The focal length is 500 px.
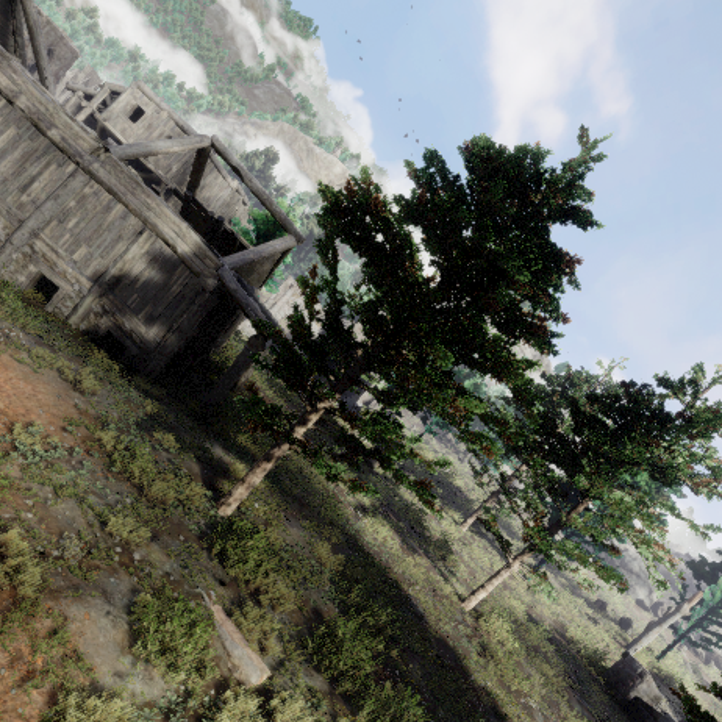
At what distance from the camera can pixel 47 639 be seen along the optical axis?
212 inches

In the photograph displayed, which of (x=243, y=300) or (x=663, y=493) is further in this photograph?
(x=663, y=493)

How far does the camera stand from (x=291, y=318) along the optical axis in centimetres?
988

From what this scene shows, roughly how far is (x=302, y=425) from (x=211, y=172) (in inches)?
1020

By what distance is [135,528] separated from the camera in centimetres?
819

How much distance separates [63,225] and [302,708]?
45.7ft

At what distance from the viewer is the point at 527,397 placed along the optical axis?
10.2 meters

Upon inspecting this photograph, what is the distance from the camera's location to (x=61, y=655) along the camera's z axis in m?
5.44

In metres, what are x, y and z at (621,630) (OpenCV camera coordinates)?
(15.62, 16.25, 28.79)

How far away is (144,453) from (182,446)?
4.60 feet

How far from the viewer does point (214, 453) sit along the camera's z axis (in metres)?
13.3

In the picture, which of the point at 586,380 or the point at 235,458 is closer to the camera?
the point at 235,458

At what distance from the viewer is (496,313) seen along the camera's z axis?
11198mm

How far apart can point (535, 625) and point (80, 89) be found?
132 feet

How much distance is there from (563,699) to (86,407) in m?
16.3

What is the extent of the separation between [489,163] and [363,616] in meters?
9.67

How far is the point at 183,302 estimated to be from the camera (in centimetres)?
1498

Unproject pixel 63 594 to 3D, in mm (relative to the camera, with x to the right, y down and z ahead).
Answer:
(-3784, 2980, 6099)

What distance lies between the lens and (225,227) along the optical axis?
72.3 ft

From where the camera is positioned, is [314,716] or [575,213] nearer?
[314,716]

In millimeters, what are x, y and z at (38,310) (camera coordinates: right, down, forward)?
(-8926, -1345, 13960)

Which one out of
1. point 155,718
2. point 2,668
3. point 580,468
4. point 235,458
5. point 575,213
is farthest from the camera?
point 580,468

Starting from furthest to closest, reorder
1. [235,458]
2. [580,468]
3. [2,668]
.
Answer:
[580,468]
[235,458]
[2,668]
